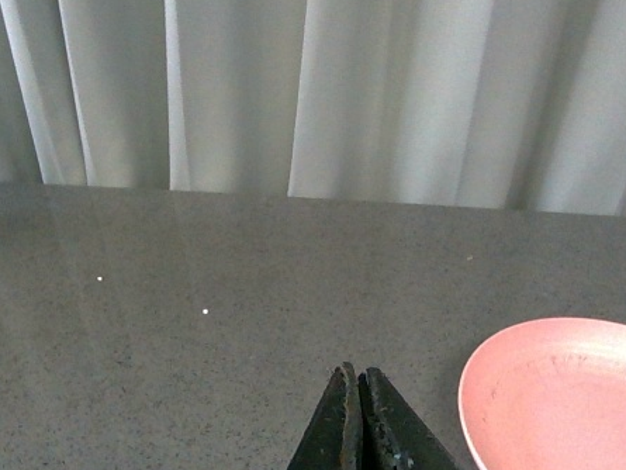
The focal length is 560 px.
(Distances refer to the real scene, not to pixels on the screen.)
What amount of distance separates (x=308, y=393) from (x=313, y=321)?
0.294ft

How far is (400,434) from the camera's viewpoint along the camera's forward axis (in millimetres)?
78

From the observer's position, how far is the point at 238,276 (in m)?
0.562

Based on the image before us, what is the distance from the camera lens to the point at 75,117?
2.270 ft

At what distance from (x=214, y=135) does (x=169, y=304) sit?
0.811 ft

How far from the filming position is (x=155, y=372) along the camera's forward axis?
0.437 meters

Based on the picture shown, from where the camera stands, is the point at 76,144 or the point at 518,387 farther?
the point at 76,144

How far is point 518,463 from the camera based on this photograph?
360 mm

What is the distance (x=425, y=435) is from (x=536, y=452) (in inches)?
13.39

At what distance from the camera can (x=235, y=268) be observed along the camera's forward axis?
0.576m

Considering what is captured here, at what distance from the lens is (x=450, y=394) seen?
0.416 meters

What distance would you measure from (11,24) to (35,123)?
0.118 m

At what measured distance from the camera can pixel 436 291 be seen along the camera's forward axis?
0.539m

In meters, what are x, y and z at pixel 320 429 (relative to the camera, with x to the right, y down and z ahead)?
(0.001, 0.028, 0.078)

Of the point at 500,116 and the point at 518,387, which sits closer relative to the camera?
the point at 518,387

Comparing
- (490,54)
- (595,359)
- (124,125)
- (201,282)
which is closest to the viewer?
(595,359)

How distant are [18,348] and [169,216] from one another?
0.260 m

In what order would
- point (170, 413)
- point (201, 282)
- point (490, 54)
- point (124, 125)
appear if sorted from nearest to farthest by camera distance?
point (170, 413) → point (201, 282) → point (490, 54) → point (124, 125)

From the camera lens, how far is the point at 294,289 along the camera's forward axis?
542 mm

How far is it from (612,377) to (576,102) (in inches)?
13.06

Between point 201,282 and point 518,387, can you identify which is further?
point 201,282

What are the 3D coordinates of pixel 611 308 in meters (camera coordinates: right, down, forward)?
(0.274, 0.068, 0.516)

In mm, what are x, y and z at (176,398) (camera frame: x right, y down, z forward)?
(-102, 122, 410)
